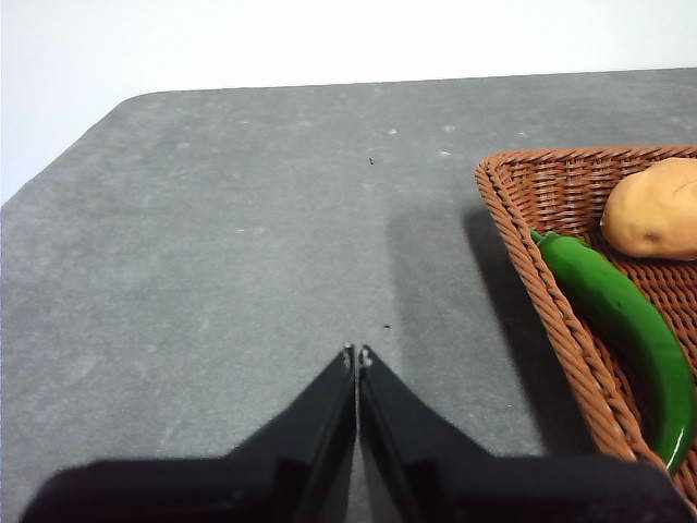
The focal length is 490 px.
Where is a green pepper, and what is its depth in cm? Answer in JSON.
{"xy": [621, 328], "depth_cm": 25.4}
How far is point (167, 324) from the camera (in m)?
0.32
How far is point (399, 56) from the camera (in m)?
0.71
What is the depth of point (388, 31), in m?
0.69
